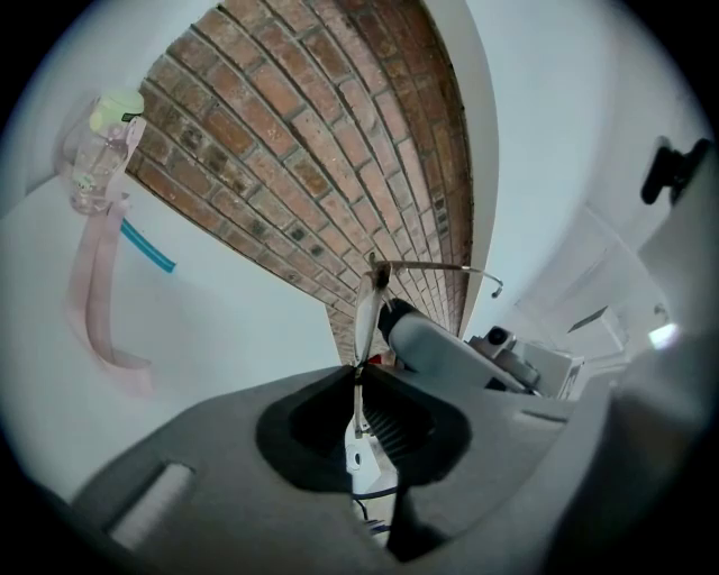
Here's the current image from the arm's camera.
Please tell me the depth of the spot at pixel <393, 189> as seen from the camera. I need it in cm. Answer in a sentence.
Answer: The spot at pixel <393, 189> lies at roughly 43.4 centimetres from the camera.
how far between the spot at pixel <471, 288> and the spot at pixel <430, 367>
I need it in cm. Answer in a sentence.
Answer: The segment joining the spot at pixel <471, 288> and the spot at pixel <430, 367> has a length of 125.0 centimetres.
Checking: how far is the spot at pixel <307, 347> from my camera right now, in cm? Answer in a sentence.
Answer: The spot at pixel <307, 347> has a depth from the camera of 44.1 centimetres.
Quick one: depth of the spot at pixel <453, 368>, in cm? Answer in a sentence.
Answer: Looking through the camera, the spot at pixel <453, 368> is about 6.6 centimetres away.
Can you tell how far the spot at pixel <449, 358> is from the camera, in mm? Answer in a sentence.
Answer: The camera is separated from the spot at pixel <449, 358> by 67 millimetres.
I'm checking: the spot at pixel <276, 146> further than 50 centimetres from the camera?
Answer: No.
